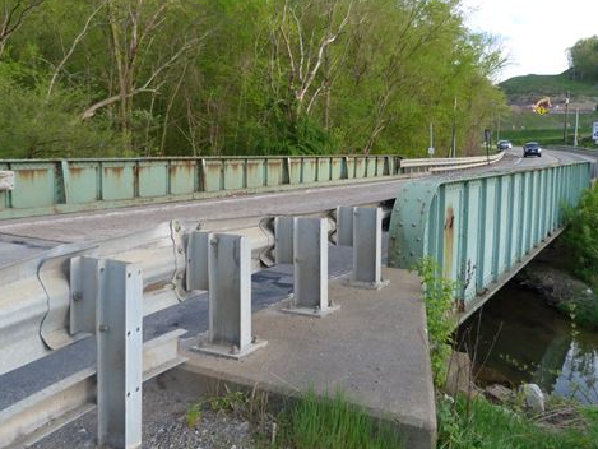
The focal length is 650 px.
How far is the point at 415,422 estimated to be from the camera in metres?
2.96

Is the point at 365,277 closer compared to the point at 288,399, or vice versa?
the point at 288,399

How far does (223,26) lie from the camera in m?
29.4

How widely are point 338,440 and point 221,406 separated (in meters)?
0.68

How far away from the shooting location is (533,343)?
15012 millimetres

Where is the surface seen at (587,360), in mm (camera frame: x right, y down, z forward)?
(6317, 2974, 14317)

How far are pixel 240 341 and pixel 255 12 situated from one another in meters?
27.7

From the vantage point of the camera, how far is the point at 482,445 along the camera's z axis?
337 cm

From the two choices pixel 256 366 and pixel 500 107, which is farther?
pixel 500 107

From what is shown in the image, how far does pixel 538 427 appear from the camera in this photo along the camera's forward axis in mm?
4846

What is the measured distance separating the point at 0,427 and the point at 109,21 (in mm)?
24763

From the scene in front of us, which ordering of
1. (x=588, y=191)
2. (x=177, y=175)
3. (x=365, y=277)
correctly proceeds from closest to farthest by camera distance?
(x=365, y=277) → (x=177, y=175) → (x=588, y=191)

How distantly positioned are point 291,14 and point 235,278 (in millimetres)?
28207

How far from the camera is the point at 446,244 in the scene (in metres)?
7.32

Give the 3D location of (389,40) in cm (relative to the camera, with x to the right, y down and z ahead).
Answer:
(512, -1042, 3664)

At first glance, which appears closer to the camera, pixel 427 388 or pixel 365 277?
pixel 427 388

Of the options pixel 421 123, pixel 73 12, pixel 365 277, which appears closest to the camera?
pixel 365 277

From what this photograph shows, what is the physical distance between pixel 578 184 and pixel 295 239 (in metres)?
20.3

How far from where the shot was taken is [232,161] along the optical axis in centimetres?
1649

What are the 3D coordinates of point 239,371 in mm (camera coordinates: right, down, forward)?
(-322, 793, 3552)

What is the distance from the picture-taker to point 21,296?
8.10ft

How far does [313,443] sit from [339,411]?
0.68ft

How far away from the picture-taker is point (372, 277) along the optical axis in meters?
5.70
